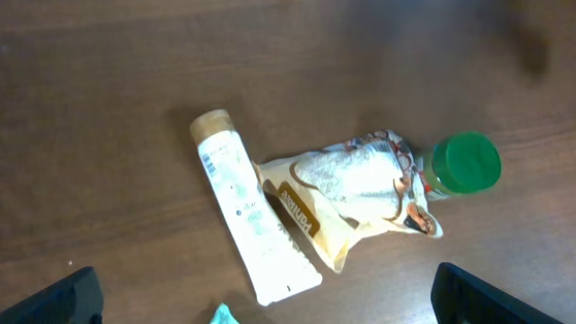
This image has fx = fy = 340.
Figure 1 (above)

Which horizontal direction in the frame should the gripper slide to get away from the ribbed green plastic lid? left
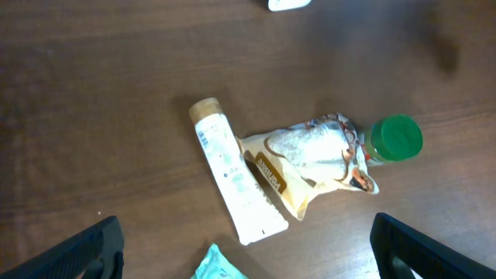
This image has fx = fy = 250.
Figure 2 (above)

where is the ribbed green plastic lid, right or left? right
